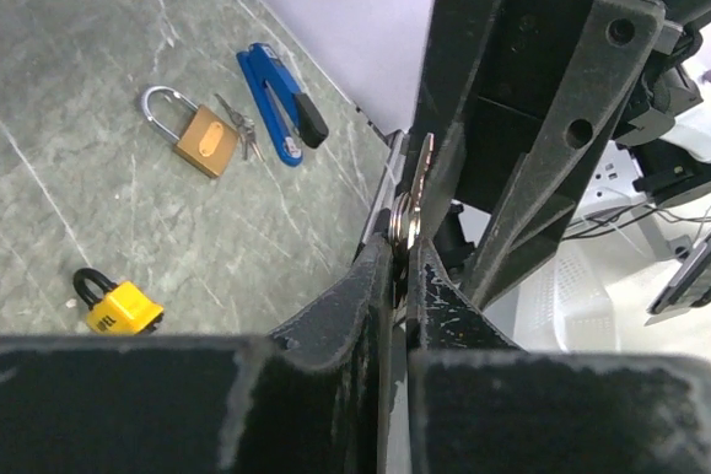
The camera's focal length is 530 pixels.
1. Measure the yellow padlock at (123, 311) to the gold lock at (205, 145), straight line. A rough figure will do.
20 cm
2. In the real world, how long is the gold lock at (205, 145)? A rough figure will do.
10 cm
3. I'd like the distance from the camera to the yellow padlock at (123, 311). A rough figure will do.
37 cm
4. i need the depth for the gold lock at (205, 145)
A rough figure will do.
53 cm
